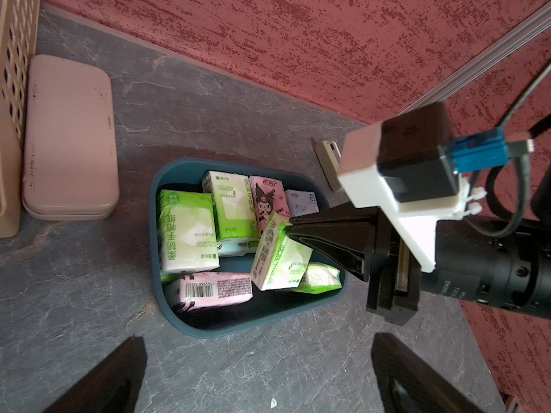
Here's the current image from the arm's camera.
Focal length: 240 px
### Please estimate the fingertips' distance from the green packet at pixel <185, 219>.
6.1 in.

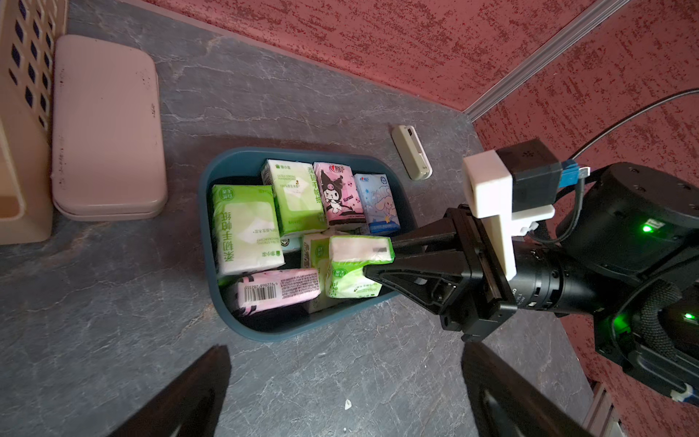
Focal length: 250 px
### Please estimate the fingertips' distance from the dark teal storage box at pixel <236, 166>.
7.8 in.

